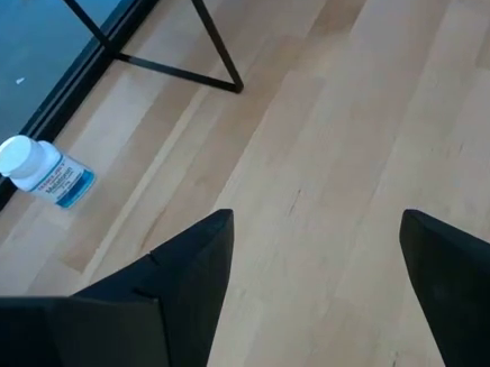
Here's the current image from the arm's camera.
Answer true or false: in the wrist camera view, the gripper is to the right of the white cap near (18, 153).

true

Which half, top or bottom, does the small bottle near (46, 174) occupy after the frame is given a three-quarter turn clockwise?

bottom

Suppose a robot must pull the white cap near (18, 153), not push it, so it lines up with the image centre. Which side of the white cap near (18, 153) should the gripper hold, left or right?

right

